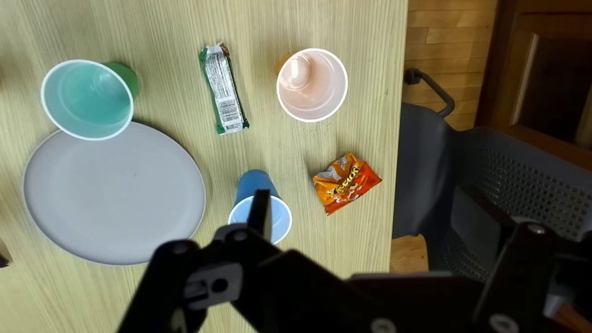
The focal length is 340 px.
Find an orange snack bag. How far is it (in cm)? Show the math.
Position in the image: (348, 179)
Opposite edges: (319, 197), (368, 164)
Size in pixels = √((368 − 319)² + (197 − 164)²) = 59 px
Actual size ≈ 10.4 cm
Distance from the camera = focal length × actual size ÷ size in pixels = 340 × 10.4 ÷ 59 = 59.9 cm
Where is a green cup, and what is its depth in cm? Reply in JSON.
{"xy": [89, 88], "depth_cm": 45.4}
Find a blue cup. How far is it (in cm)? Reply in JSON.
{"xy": [255, 181], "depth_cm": 56.5}
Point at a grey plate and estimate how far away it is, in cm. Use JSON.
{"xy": [114, 190], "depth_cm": 55.3}
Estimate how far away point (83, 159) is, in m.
0.524
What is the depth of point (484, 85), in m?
1.415
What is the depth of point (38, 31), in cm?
45.1
